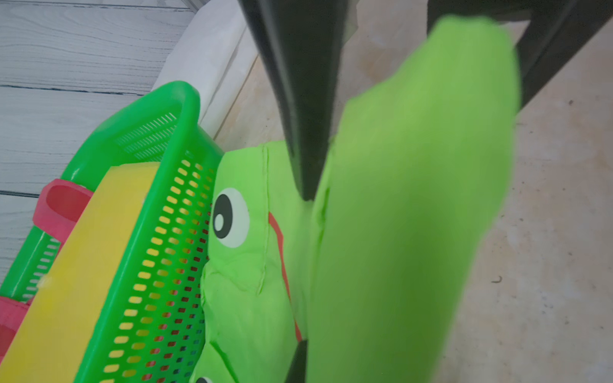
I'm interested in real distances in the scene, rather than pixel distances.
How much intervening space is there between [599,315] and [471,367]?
0.058 metres

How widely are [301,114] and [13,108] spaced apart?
59.1 cm

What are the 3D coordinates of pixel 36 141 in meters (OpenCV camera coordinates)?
(-0.425, -0.074, 0.422)

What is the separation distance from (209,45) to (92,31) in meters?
0.283

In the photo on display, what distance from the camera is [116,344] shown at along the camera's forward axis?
156 millimetres

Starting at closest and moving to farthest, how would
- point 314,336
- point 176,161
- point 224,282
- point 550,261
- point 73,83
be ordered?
point 314,336 < point 550,261 < point 224,282 < point 176,161 < point 73,83

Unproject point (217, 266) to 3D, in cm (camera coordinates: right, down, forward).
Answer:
(-5.8, 4.7, 16.8)

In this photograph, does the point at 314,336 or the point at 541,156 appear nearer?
the point at 314,336

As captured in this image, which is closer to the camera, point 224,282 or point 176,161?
point 224,282

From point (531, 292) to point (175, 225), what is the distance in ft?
0.721

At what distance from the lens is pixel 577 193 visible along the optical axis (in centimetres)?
12.4

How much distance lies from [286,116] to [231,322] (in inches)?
4.82

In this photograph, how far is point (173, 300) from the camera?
187 millimetres

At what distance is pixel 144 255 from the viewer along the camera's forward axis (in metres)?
0.167

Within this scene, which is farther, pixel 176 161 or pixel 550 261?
pixel 176 161

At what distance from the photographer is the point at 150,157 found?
0.318 meters

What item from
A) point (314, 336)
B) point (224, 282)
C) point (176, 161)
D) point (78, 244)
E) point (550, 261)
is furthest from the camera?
point (78, 244)

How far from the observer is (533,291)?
11.8 centimetres

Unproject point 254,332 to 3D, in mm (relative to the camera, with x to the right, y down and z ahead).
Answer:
(-27, 69, 132)

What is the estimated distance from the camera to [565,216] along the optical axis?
0.403 ft

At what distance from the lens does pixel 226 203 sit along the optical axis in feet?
0.569

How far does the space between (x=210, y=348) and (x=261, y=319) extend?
0.167 ft

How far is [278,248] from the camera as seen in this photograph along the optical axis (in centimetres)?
14.4
